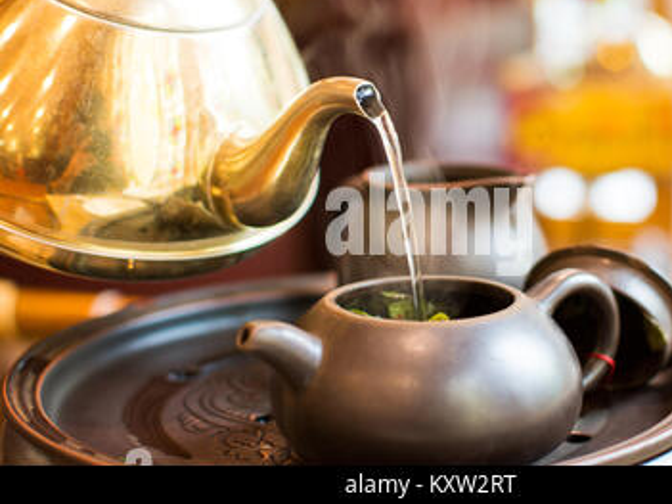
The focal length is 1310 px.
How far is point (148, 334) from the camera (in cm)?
62.4
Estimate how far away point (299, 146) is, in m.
0.531
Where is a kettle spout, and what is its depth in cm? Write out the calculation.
Pixel: (286, 156)
Edge pixels: (223, 217), (366, 81)
Span in the image = √((366 - 223)² + (217 - 81)²) = 197 px
Actual span ≈ 8.1 cm
Depth = focal length · actual span / span in the image = 1310 · 8.1 / 197 = 53.9 cm
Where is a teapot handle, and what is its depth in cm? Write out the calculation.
Pixel: (602, 301)
Edge pixels: (561, 271), (611, 372)
Span in the image = √((611 - 561)² + (372 - 271)²) = 113 px
Actual span ≈ 4.5 cm
Depth = focal length · actual span / span in the image = 1310 · 4.5 / 113 = 52.2 cm
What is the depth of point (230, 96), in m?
0.548
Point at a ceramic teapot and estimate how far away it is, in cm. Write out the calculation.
Pixel: (433, 374)
Edge pixels: (272, 389), (613, 355)
Span in the image = √((613 - 272)² + (389 - 355)²) = 343 px
Actual span ≈ 12.0 cm
Depth = focal length · actual span / span in the image = 1310 · 12.0 / 343 = 45.8 cm
